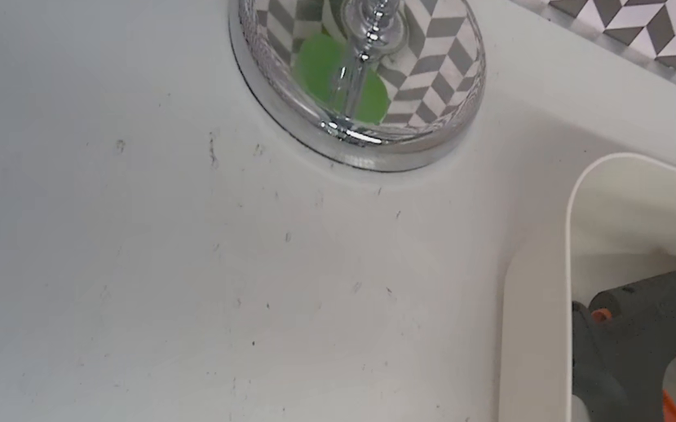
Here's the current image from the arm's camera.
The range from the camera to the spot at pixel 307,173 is 31.2 cm.
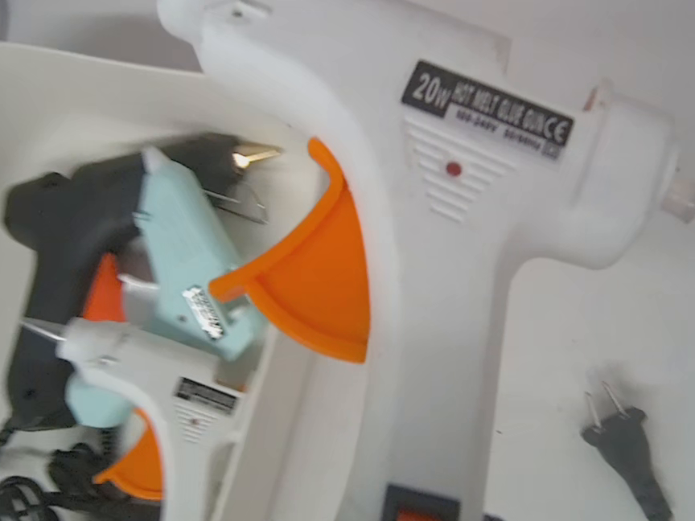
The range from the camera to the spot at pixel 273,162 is 31.4 cm.
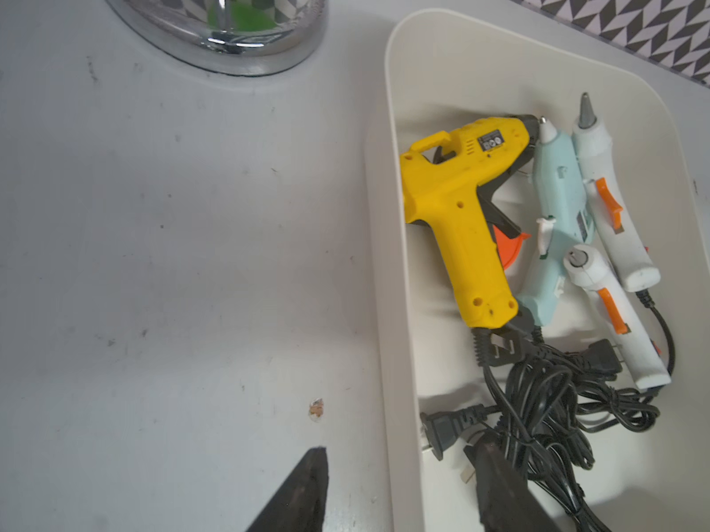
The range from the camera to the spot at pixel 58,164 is 18.1 cm.
